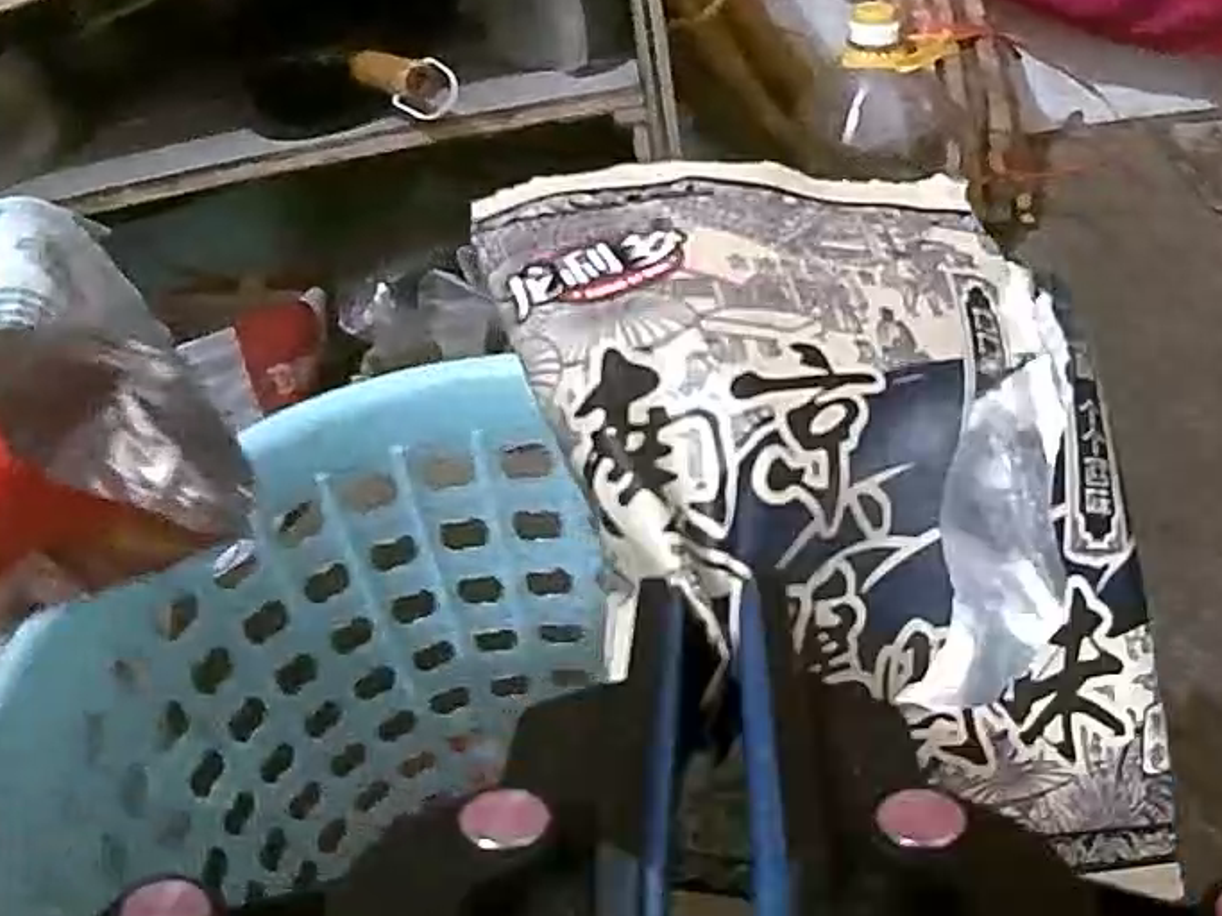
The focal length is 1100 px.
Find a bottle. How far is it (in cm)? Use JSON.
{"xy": [882, 108], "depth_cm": 104.7}
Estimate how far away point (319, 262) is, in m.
1.043
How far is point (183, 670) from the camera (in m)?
0.274
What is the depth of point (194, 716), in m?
0.277
